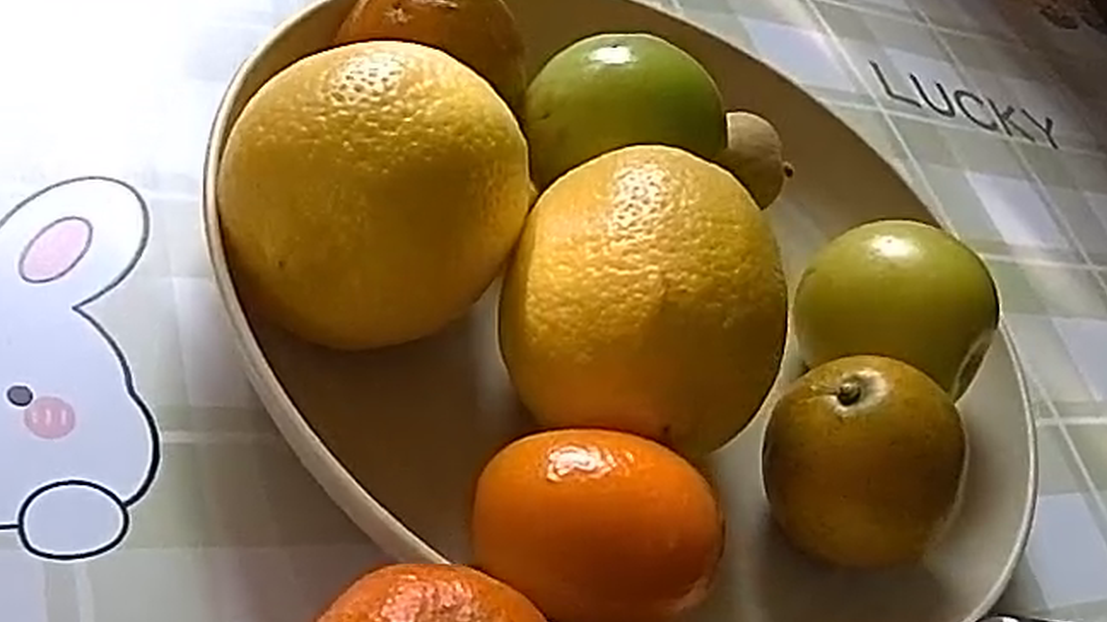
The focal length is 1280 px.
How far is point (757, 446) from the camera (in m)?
0.273
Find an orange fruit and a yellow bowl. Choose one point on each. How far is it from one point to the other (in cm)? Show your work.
Orange fruit: pixel (602, 525), depth ≈ 20.3 cm
Yellow bowl: pixel (393, 433), depth ≈ 23.8 cm
Difference in the image plane ≈ 3.7 cm
Depth difference = 23.8 - 20.3 = 3.5 cm
Distance = √(difference in the image plane² + depth difference²) = √(3.7² + 3.5²) = 5.1 cm
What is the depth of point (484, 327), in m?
0.263
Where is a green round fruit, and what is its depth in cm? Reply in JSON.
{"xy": [612, 93], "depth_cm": 26.4}
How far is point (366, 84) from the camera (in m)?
0.215
